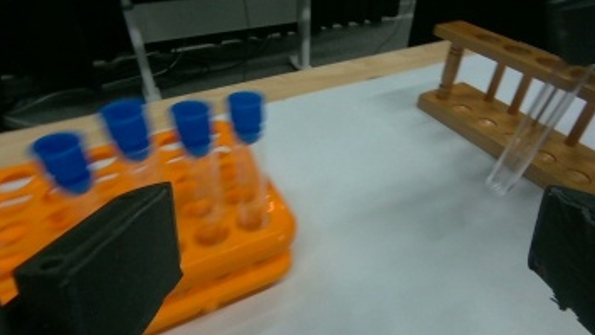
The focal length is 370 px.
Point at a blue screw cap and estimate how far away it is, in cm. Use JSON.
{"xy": [121, 113], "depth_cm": 13.1}
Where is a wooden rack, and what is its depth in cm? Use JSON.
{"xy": [570, 165], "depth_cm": 29.7}
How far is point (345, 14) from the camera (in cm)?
229.8
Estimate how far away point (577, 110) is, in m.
0.39
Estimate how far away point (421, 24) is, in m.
1.40
